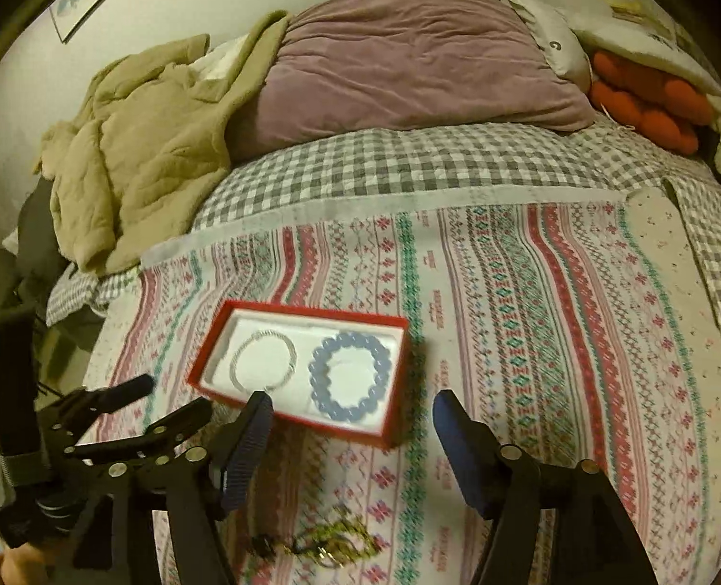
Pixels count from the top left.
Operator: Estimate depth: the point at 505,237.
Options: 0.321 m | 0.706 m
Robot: 0.321 m
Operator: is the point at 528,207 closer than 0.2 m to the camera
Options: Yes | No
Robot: No
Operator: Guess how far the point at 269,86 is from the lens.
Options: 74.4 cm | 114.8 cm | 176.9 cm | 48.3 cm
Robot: 48.3 cm
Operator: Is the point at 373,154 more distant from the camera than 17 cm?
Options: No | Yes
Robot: Yes
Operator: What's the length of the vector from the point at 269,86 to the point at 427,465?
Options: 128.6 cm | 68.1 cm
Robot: 68.1 cm
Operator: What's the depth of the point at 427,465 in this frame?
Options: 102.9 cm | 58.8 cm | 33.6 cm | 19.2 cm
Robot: 19.2 cm
